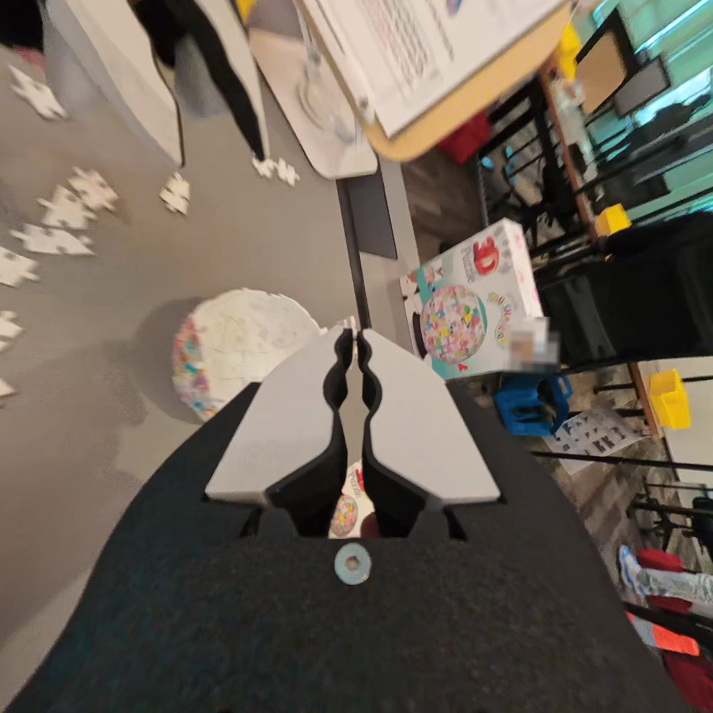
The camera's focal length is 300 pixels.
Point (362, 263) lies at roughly 19.2in from the camera.
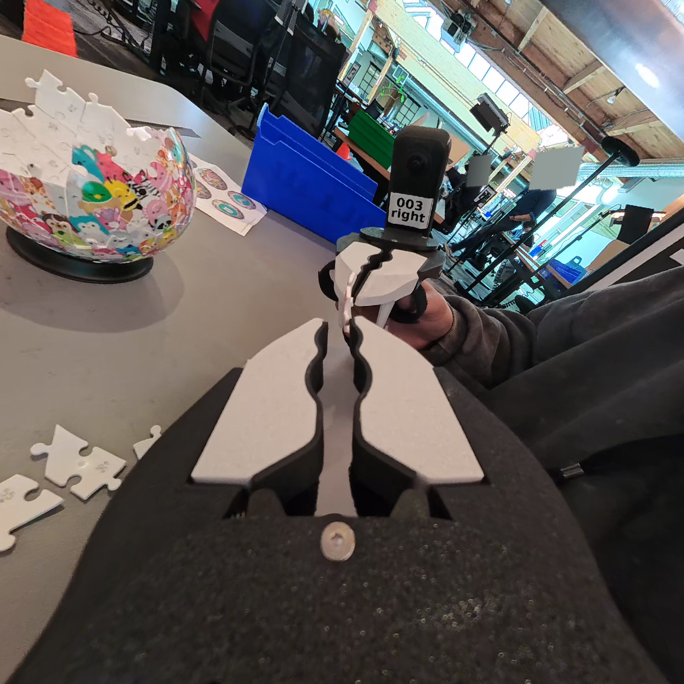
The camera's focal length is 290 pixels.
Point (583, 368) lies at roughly 11.6in from the camera.
